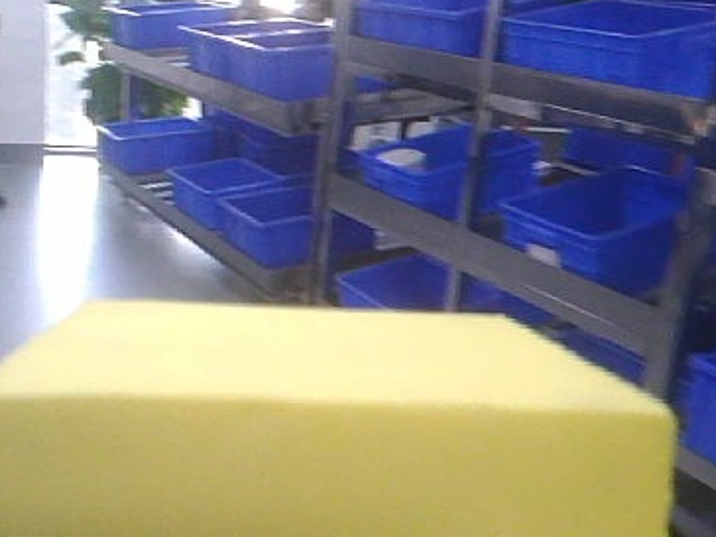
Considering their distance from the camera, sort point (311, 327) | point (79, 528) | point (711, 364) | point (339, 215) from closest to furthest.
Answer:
1. point (79, 528)
2. point (311, 327)
3. point (711, 364)
4. point (339, 215)

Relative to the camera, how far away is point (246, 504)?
0.077 m

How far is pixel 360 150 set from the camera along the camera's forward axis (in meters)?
2.704

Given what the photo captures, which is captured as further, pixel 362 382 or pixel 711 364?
pixel 711 364

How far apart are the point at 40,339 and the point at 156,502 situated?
0.022 m

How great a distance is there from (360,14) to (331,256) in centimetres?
69.9

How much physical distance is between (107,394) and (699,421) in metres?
1.788

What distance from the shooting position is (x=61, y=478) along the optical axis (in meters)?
0.075

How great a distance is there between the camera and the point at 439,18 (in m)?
2.403

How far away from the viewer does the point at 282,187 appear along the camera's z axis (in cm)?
334.2

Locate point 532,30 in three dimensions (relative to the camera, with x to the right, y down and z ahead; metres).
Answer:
(0.371, -0.511, 2.139)

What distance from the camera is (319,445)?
77 mm

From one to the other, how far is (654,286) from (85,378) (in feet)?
6.883

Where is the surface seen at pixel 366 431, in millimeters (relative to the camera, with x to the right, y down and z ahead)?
(1, 13, 78)

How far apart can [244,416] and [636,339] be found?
1904 millimetres

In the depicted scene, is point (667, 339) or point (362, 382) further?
point (667, 339)

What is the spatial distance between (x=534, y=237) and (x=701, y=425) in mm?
588

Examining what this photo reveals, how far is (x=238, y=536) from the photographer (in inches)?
3.05

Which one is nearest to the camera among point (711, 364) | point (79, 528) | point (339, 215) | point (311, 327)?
point (79, 528)

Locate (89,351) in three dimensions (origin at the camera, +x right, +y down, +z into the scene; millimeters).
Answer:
(-24, 7, 85)

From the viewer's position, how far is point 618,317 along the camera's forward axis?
1.939 meters

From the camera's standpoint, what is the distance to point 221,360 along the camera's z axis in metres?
0.084

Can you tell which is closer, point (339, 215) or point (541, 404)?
point (541, 404)
